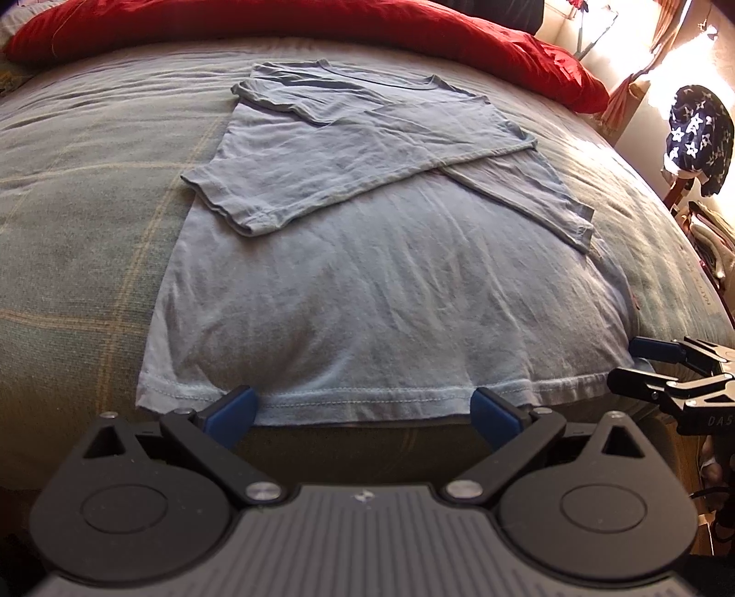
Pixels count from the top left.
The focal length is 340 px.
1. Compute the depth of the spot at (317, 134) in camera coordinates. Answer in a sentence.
The camera sees the spot at (317, 134) at a depth of 0.277 meters.
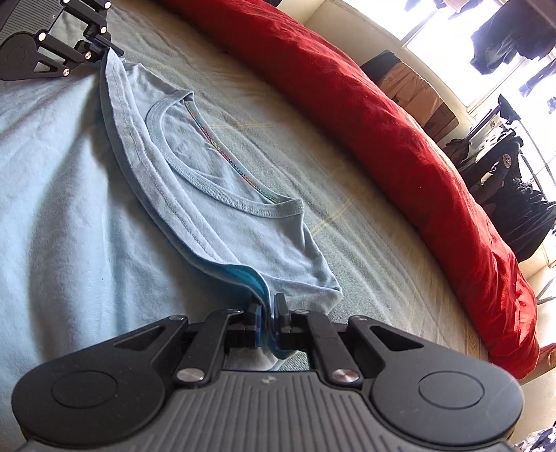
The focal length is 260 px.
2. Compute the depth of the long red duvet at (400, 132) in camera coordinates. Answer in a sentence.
The camera sees the long red duvet at (400, 132) at a depth of 0.433 meters.
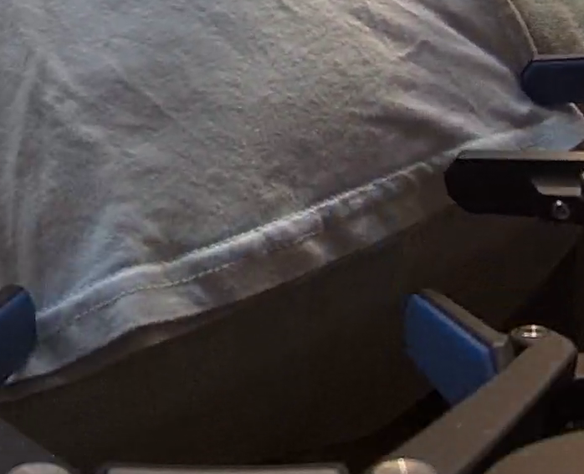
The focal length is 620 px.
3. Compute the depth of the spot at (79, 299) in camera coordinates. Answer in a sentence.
The camera sees the spot at (79, 299) at a depth of 0.151 meters.
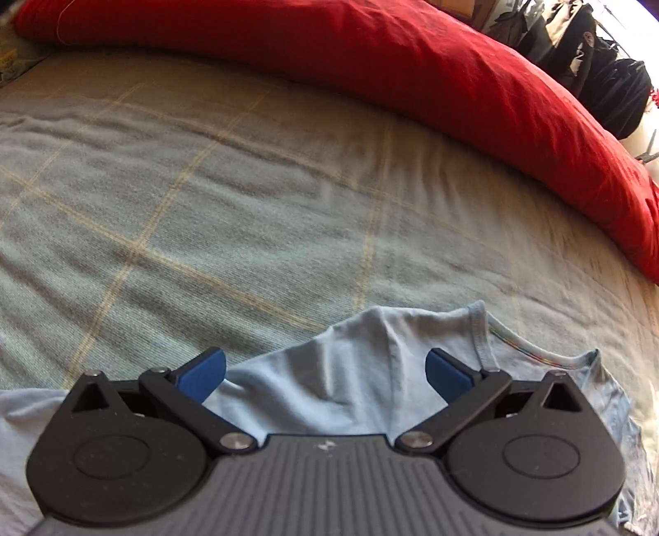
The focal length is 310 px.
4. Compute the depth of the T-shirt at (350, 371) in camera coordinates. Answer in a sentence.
The camera sees the T-shirt at (350, 371) at a depth of 0.183 meters.
